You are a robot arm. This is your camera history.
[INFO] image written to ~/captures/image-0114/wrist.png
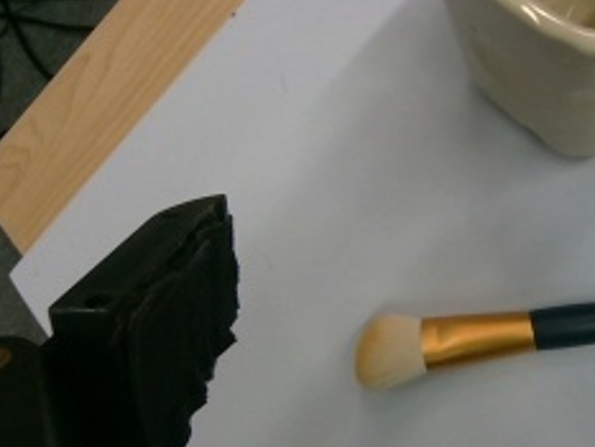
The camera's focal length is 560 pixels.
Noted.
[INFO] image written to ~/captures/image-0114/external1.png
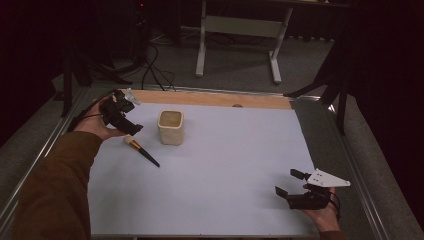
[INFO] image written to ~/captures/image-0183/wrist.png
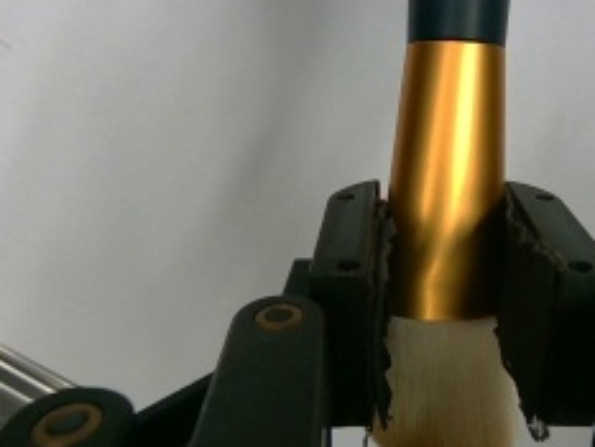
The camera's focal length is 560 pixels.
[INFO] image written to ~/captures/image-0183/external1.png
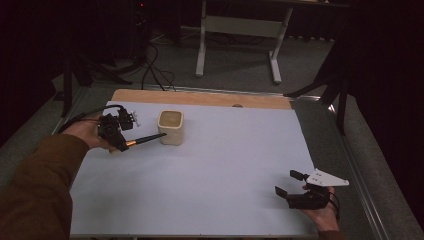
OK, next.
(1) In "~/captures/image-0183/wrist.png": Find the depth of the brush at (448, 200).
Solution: 9.3 centimetres.
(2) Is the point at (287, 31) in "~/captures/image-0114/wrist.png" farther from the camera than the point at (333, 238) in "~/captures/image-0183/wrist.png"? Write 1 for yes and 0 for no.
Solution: 1
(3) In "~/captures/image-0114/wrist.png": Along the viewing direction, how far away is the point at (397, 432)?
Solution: 24.2 centimetres.
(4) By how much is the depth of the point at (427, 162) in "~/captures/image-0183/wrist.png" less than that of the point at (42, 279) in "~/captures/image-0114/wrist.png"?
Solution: 24.9 centimetres.
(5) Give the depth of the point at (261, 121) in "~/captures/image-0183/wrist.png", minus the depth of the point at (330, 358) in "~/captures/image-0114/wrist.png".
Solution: -5.1 centimetres.
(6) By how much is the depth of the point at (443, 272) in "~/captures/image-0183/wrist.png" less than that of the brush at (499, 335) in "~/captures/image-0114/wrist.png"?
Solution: 12.5 centimetres.
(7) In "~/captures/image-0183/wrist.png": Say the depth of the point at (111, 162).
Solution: 22.8 centimetres.
